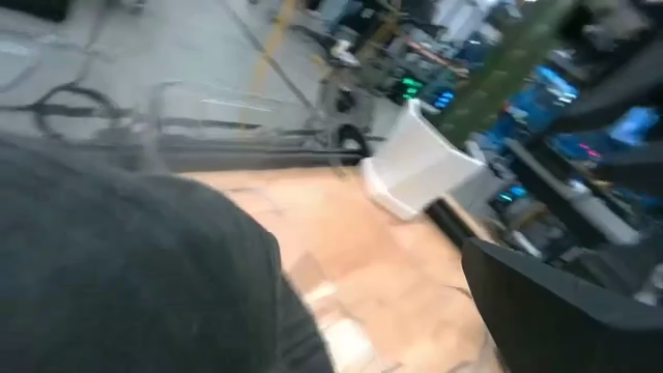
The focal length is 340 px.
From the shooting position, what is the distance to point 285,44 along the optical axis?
3950 mm

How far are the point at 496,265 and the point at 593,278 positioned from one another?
49.2 centimetres

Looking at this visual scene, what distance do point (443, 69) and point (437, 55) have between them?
0.209 m

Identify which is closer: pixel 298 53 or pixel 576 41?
pixel 576 41

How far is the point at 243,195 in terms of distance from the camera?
0.348m

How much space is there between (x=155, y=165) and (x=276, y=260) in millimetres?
236

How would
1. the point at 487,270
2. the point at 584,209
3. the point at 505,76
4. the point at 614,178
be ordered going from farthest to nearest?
the point at 584,209 → the point at 505,76 → the point at 614,178 → the point at 487,270

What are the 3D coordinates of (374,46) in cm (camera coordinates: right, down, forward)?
(51.5, -184.7, 429.0)

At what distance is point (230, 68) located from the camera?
265.9cm

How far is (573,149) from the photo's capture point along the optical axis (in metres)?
0.938

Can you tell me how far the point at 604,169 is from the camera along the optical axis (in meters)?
0.124

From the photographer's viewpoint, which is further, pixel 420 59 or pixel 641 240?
pixel 420 59

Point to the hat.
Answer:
[124, 269]

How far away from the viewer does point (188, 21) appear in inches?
110.61

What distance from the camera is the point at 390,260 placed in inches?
16.76

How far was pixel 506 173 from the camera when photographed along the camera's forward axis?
3.300ft

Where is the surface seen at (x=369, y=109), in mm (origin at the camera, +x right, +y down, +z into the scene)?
(267, -617, 2561)

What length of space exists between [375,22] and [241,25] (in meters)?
1.627
